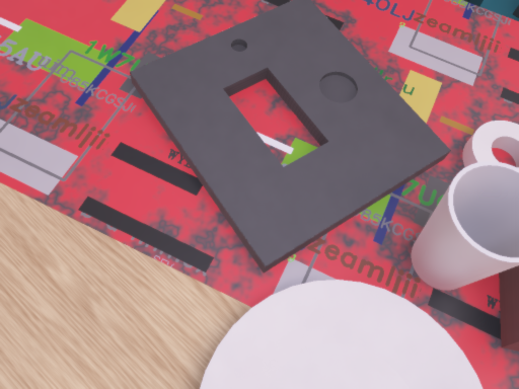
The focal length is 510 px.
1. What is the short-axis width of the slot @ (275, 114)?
approx. 4.8 centimeters
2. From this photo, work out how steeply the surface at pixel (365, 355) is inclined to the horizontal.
approx. 1 degree
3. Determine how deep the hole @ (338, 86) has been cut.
approx. 0.5 centimeters
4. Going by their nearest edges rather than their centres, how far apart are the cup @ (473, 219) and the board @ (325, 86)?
approx. 4.2 centimeters
